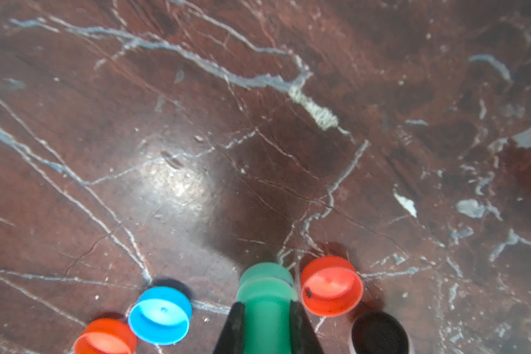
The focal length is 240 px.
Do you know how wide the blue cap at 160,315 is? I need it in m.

That'd be about 0.027 metres.

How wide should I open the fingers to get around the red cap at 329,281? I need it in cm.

That'd be about 2.7 centimetres.

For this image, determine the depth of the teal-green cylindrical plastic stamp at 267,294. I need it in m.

Estimated at 0.094 metres.

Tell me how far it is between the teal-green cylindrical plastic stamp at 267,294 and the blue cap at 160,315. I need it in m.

Straight line: 0.059 metres.

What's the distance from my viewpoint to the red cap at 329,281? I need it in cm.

About 11.0 centimetres from the camera.

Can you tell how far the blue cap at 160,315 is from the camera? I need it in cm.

Its depth is about 11.6 centimetres.

